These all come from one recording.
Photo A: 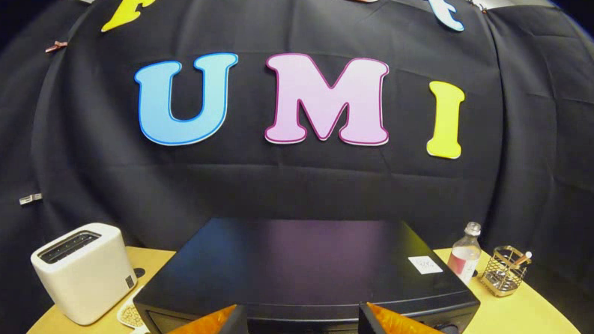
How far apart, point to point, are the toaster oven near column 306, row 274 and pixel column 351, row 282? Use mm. 45
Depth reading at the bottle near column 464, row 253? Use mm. 351
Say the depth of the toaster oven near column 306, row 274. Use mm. 215
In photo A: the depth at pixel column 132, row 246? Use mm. 651
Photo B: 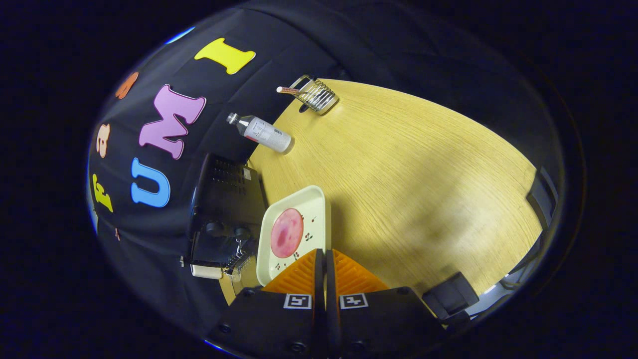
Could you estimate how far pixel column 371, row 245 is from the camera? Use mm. 207
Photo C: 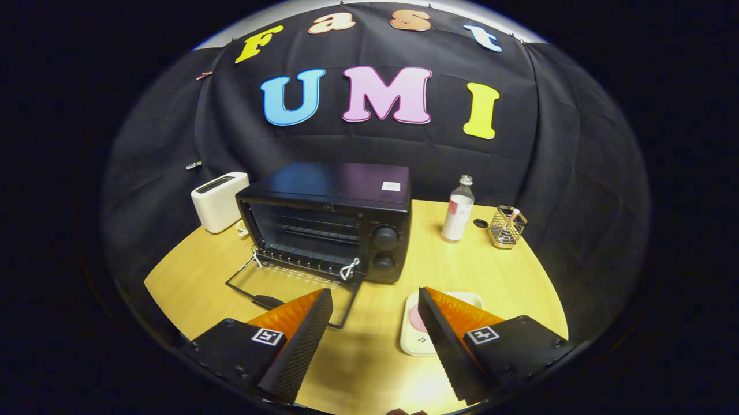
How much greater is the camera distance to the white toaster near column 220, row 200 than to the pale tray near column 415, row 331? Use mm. 208
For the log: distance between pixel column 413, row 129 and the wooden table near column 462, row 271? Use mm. 640
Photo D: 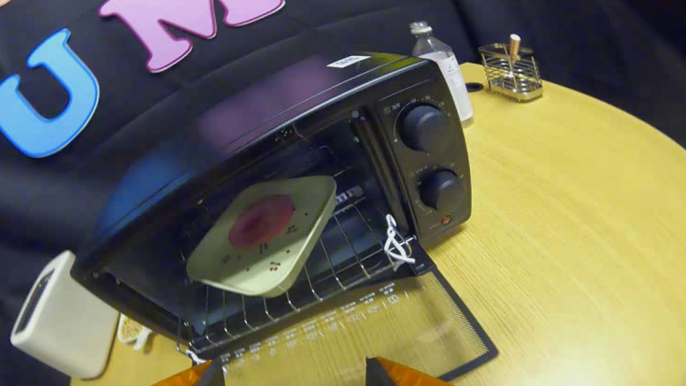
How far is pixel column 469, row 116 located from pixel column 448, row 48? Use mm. 127
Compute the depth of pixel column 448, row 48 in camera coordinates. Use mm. 383
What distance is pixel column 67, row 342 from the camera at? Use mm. 260
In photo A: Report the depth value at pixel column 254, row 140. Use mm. 678
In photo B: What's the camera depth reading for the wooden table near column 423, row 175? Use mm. 189
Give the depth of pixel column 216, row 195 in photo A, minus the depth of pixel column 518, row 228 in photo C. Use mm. 243
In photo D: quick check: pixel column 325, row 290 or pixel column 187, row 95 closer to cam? pixel column 325, row 290
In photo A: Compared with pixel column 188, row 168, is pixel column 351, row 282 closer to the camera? yes
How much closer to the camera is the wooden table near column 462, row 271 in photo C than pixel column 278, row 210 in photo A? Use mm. 329
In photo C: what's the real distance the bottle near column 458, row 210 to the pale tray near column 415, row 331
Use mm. 337
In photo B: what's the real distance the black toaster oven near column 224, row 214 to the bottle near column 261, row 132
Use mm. 237
